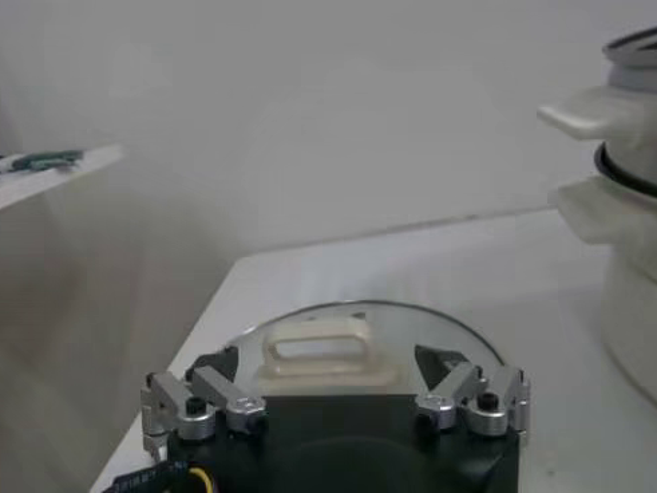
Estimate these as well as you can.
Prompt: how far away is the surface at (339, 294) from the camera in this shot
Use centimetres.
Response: 52.0

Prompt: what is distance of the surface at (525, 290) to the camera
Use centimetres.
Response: 45.1

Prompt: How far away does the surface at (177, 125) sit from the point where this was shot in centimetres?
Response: 64.4

